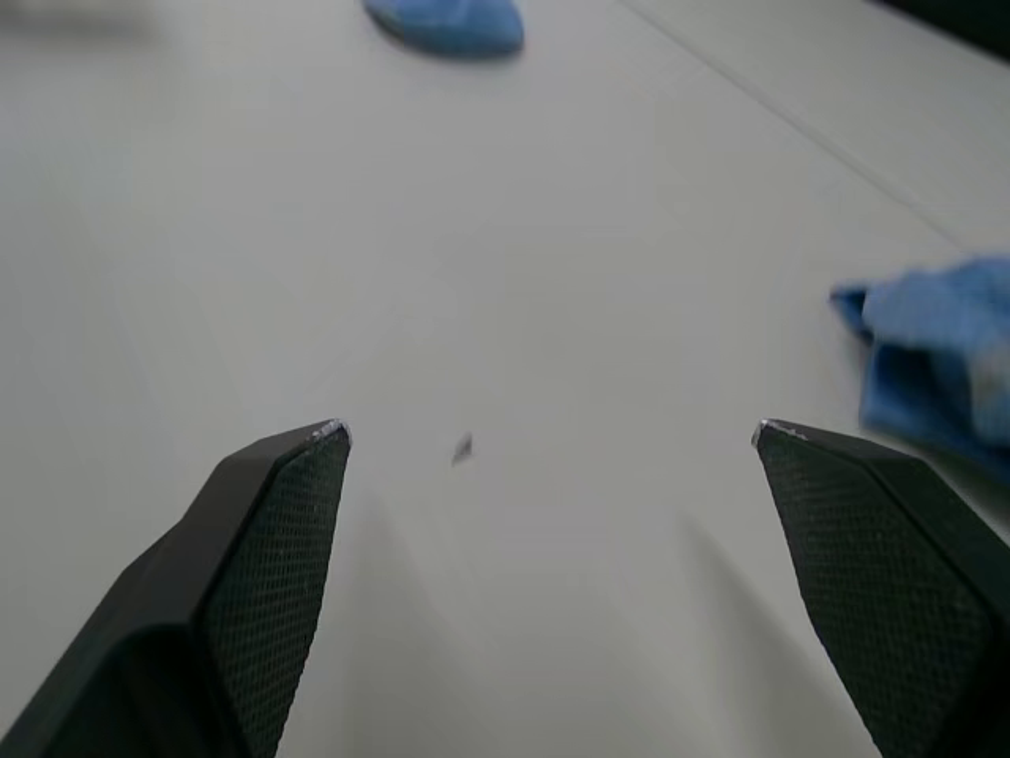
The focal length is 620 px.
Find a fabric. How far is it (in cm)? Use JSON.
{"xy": [447, 27], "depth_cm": 28.1}
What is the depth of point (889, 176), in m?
0.292
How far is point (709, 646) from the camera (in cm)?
11.6
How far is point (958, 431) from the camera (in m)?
0.169
